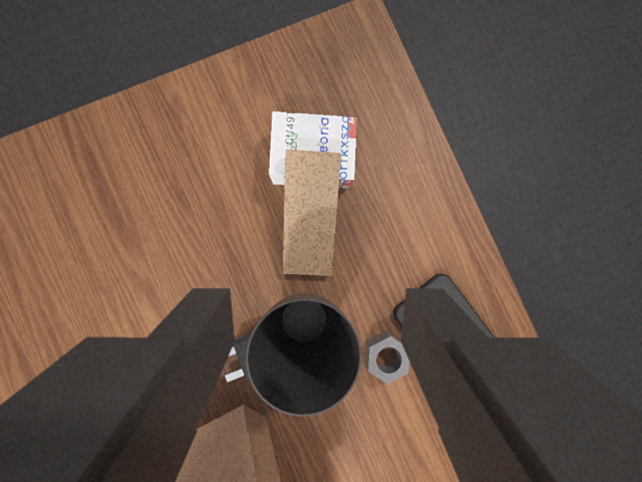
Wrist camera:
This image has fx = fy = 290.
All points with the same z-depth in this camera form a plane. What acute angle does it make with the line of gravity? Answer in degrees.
86

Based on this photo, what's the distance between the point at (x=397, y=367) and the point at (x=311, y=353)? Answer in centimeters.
8.5

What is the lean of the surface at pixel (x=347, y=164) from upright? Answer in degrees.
90

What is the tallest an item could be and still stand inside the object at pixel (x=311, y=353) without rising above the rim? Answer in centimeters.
10.8

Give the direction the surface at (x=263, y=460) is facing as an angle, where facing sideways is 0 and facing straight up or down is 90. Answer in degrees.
0

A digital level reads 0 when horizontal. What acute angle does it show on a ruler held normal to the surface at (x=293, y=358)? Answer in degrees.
10

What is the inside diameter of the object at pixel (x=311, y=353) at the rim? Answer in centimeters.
7.0

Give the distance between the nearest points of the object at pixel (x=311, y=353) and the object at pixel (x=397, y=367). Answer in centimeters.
3.7

